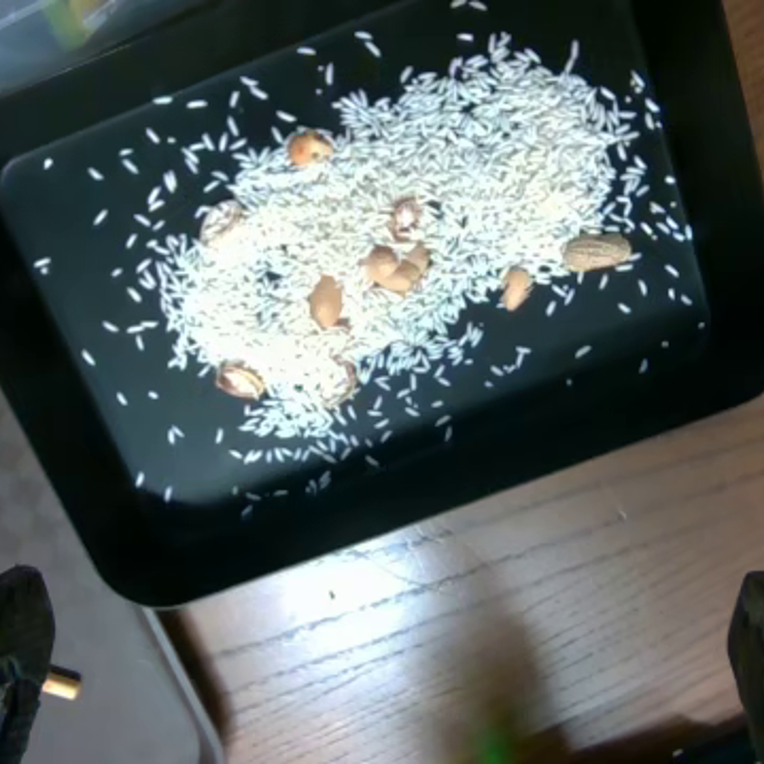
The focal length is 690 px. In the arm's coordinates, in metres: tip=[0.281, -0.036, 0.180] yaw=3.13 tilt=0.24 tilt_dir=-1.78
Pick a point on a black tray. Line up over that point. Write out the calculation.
Black tray: at (682, 359)
Where the gripper would land: (361, 374)
Offset right in the picture ≈ 0.134 m
Offset up in the picture ≈ 0.007 m
Picture right, in the arm's axes = (cos(yaw), sin(yaw)) = (cos(3.13), sin(3.13)) = (-1.000, 0.012)
Picture up, in the arm's axes = (-sin(yaw), cos(yaw)) = (-0.012, -1.000)
Move = offset right × picture right + offset up × picture up = 0.134 × (-1.000, 0.012) + 0.007 × (-0.012, -1.000) = (-0.134, -0.005) m
New position = tip + move = (0.281, -0.036) + (-0.134, -0.005) = (0.147, -0.041) m
Distance to move = √((-0.134)² + (-0.005)²) = 0.134 m
Lined up already (within 0.02 m)? 0.134 ≥ 0.02, so no
